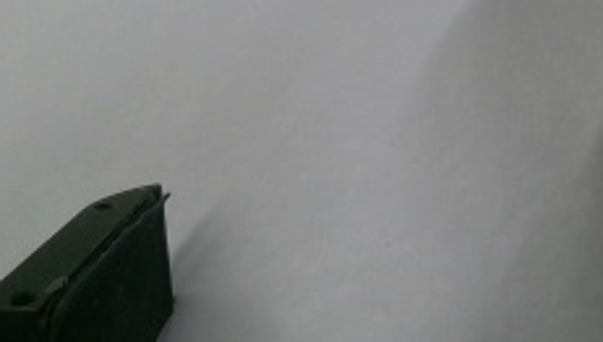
So how far is the surface at (50,152) from the surface at (233,134), in cm? Leave out the unit. 3.8
Kindly provide the distance between the surface at (424,228) and the surface at (19,241). Measure in cm. Leave out the unit. 7.8
Is the surface at (116,45) nearer to the point the photo was taken from than the surface at (442,171)? Write 1 for yes and 0 for no. 0
What's the length of the vector from the surface at (426,61) to the surface at (116,45), in cm? Leave out the unit. 7.2
Compute the depth of the surface at (424,228) in camera coordinates. Measure in cm. Leave out the unit. 10.9
how far away is the surface at (233,134) from the camera in this shot
Measure in cm. Leave out the unit. 12.2
